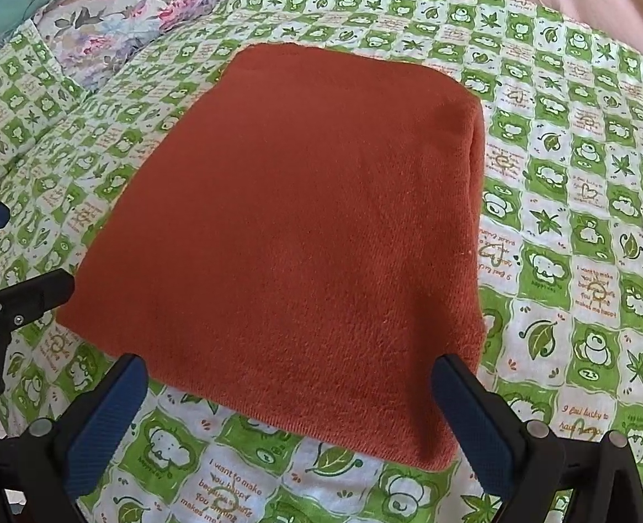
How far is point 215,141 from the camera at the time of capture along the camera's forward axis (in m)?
0.22

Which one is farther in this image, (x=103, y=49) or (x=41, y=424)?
(x=103, y=49)

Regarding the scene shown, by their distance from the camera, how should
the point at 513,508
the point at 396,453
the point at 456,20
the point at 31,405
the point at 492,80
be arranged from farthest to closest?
the point at 456,20 > the point at 492,80 > the point at 31,405 > the point at 396,453 > the point at 513,508

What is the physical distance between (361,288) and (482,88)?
0.26 metres

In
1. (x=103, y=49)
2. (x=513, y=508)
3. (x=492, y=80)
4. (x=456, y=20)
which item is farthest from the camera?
(x=103, y=49)

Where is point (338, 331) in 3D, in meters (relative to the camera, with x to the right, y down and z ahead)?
(0.008, 0.031, 0.149)

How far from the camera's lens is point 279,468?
0.463ft

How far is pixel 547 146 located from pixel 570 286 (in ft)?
0.46

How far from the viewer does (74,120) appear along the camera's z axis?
37.5 cm

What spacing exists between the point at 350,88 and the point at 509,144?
0.14 metres

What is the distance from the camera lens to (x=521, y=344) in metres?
0.16

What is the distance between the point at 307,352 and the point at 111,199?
0.24 m

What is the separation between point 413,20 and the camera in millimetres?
340

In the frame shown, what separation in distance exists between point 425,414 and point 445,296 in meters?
0.05

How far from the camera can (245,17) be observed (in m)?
0.41

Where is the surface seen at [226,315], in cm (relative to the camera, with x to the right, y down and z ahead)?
(-4.5, 2.6, 15.5)

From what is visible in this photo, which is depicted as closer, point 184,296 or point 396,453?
point 396,453

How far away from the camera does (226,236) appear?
175mm

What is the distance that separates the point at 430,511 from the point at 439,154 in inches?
7.44

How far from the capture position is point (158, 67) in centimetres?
41.3

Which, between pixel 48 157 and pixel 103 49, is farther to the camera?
pixel 103 49

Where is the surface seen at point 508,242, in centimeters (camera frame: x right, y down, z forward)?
(12.1, -1.2, 19.6)

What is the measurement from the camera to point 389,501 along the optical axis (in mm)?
129
